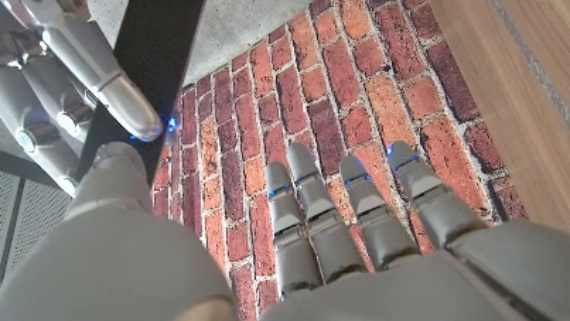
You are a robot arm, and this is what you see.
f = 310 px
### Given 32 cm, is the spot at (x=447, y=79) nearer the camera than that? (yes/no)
No

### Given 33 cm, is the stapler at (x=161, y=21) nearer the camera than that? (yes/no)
Yes

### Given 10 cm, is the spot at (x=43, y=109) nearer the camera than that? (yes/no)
No

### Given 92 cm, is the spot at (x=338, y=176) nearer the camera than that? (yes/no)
Yes

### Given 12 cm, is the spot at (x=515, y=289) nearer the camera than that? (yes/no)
Yes

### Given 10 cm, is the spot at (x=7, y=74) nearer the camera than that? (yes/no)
No

